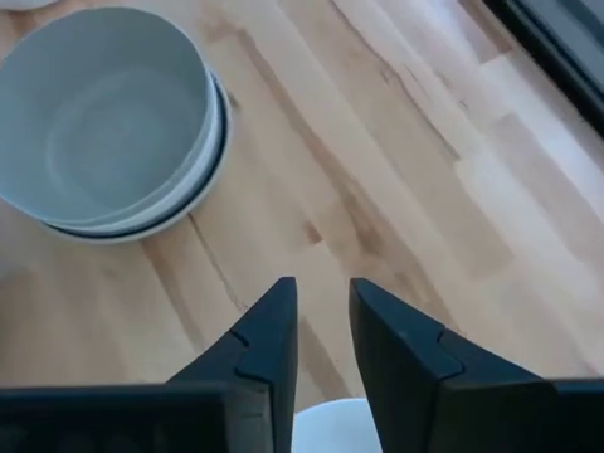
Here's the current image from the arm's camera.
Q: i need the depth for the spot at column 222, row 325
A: I'd say 0.316 meters.
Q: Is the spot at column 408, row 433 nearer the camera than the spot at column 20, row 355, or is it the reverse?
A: The spot at column 408, row 433 is nearer the lens.
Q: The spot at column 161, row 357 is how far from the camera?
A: The depth is 0.308 meters.
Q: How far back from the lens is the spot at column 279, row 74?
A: Approximately 0.383 meters.
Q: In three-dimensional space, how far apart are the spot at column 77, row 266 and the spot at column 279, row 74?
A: 0.243 meters
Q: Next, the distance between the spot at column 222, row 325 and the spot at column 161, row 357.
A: roughly 0.051 meters
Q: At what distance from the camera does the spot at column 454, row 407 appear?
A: Maybe 0.057 meters.
